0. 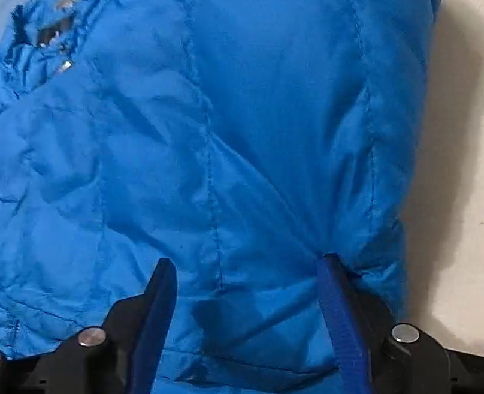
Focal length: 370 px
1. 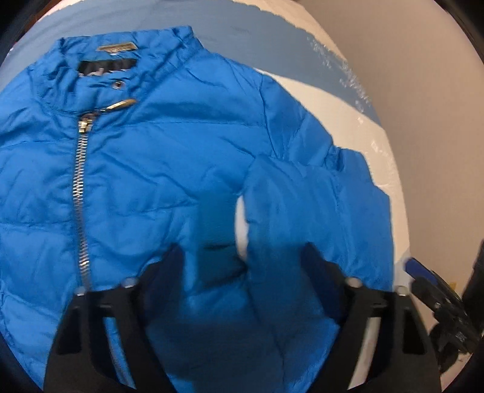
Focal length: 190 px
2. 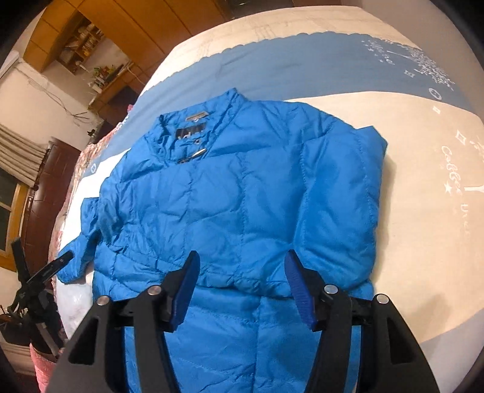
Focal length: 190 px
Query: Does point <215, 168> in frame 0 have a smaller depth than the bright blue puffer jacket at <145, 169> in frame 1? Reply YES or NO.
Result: NO
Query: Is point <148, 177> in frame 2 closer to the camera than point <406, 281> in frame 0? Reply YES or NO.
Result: NO
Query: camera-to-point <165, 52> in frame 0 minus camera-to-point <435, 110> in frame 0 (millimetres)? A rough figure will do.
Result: 37 mm
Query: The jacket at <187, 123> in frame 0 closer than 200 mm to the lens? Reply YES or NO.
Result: YES
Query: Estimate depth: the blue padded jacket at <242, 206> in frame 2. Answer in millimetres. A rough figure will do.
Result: 187 mm
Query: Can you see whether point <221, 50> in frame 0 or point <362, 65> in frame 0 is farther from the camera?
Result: point <221, 50> in frame 0
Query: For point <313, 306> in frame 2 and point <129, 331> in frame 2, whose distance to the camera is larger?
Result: point <129, 331> in frame 2
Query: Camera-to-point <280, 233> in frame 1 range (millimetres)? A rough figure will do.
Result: 127 mm
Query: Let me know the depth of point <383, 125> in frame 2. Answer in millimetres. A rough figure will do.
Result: 178 mm
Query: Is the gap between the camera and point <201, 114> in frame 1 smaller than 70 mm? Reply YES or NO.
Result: NO
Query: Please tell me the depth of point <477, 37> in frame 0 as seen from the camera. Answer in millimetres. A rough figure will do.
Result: 117 mm
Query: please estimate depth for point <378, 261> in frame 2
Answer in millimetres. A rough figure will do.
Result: 141 mm
